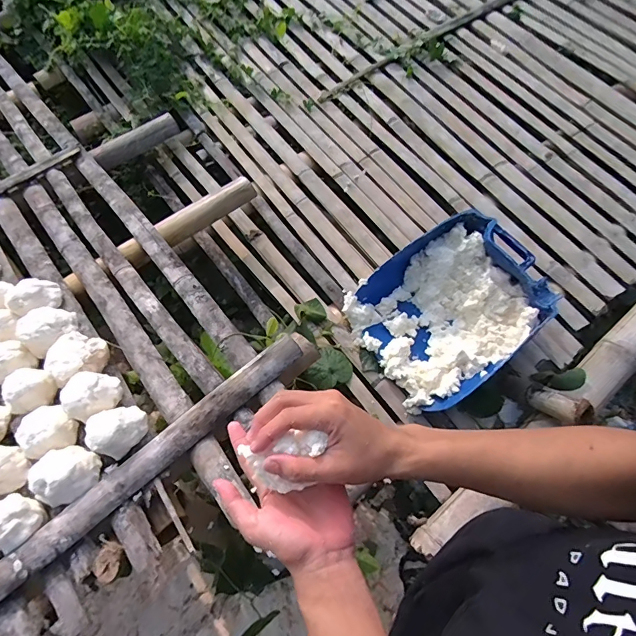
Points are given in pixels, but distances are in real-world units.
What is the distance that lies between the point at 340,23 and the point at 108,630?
173.1cm

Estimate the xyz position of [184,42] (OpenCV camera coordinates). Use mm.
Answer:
(-403, -834, 1255)

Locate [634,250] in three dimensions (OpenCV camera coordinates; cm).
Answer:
(69.7, -14.8, 91.3)

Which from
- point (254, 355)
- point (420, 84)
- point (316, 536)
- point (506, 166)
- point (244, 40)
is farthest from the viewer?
point (244, 40)

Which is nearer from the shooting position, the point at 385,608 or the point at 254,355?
the point at 254,355

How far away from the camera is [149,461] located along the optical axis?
568 mm

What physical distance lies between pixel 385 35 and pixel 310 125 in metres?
0.404

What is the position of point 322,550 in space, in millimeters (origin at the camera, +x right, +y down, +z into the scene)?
(4, 206, 367)

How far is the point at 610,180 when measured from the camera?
97.0 cm

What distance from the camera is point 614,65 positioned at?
3.664 feet

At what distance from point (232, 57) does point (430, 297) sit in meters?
0.956

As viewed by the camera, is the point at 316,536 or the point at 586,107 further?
the point at 586,107

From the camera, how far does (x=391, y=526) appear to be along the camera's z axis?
1255 millimetres

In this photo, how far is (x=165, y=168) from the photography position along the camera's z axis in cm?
109.1

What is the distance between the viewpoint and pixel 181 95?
115.3cm

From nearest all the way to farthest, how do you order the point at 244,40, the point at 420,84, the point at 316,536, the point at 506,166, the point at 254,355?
1. the point at 316,536
2. the point at 254,355
3. the point at 506,166
4. the point at 420,84
5. the point at 244,40

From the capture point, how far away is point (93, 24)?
1117 millimetres

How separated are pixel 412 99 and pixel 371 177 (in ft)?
0.934

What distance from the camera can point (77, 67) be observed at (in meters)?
1.245

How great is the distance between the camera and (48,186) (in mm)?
935

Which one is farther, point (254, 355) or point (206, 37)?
point (206, 37)

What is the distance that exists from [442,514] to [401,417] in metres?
0.182

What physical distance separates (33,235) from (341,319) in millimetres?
673
